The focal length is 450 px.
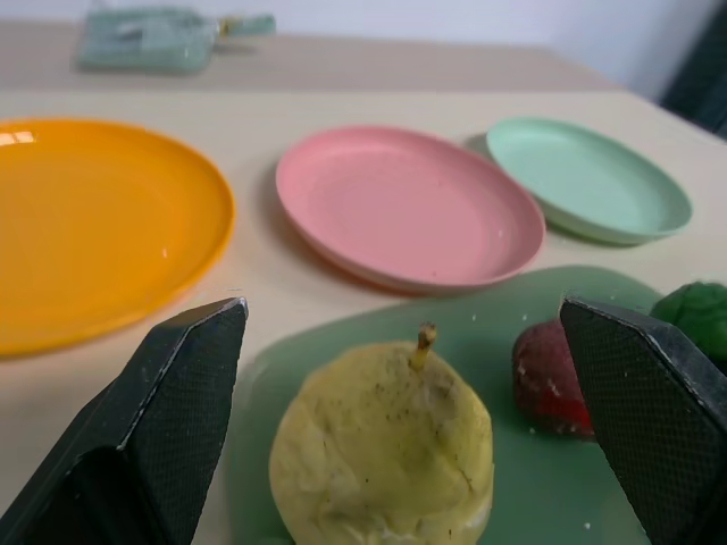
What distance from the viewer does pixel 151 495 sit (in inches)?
2.37

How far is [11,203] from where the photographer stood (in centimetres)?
26.2

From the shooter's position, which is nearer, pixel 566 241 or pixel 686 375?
pixel 686 375

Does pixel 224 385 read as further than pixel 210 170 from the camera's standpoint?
No

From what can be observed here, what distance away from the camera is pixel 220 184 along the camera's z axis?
29.5 cm

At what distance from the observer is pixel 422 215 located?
1.098ft

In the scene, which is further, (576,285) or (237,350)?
(576,285)

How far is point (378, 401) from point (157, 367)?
74 mm

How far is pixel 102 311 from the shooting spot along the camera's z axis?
217 millimetres

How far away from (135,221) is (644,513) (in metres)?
0.283

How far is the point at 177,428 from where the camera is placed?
67 millimetres

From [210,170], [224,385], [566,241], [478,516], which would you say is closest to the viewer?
[224,385]

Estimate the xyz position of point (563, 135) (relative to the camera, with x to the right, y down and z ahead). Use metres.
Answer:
(0.216, -0.151, 0.483)

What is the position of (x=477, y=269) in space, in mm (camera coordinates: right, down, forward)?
(74, -3, 295)

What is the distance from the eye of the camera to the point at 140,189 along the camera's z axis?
0.296m

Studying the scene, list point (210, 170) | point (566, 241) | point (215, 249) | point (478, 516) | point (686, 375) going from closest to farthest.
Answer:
point (686, 375) < point (478, 516) < point (215, 249) < point (210, 170) < point (566, 241)

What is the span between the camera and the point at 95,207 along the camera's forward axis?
0.905 feet

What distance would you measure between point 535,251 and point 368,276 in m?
0.115

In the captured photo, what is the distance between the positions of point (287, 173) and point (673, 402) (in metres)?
0.292

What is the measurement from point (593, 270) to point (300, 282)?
0.217 meters

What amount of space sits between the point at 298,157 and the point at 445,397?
25.8 cm

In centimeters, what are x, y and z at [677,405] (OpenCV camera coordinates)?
(4.5, 1.9, 6.3)

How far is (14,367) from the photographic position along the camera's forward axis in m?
0.193
